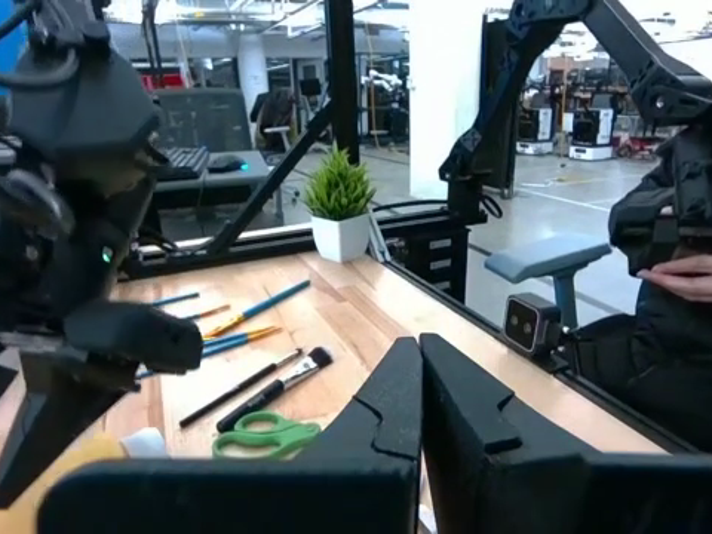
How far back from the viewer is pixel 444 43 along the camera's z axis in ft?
10.360

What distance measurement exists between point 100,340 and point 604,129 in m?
4.544

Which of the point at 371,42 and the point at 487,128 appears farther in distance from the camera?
the point at 371,42

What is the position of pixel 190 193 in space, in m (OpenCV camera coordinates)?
(-0.379, -0.169, 1.119)

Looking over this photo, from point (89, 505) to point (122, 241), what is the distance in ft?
0.966

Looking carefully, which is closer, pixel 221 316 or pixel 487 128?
pixel 221 316

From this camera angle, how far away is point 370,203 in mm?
733

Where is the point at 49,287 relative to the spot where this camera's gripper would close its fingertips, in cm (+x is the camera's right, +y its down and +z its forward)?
(-17.4, -1.0, 14.6)

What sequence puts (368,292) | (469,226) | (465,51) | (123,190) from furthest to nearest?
(465,51) > (469,226) > (368,292) > (123,190)

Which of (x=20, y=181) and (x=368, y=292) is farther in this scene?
(x=368, y=292)

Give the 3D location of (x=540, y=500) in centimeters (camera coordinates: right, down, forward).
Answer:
(1.7, 2.2, 4.4)

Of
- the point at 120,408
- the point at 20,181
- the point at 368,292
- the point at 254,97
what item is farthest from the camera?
the point at 254,97

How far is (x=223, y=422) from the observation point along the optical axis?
0.375 meters

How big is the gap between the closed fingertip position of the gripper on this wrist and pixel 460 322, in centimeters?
43.3

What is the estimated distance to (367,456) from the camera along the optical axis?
0.058 metres

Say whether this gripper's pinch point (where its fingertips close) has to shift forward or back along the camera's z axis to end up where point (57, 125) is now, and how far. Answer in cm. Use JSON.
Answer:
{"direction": "forward", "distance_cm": 11.9}

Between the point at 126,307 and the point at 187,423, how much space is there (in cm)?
18.4

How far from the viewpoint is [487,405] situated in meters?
0.071

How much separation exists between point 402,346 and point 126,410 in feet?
1.258

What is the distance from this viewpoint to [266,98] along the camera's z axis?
3.482 m

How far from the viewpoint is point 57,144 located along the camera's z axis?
0.740 feet

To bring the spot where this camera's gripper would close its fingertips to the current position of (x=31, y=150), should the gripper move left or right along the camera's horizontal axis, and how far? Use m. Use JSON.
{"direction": "left", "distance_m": 0.166}

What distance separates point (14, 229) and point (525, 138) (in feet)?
14.598

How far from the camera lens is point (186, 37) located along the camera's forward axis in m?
3.311

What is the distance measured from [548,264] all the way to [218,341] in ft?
1.262

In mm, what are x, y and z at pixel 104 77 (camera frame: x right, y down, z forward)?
(-125, -95, 243)

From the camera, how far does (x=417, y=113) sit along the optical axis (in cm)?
336.0
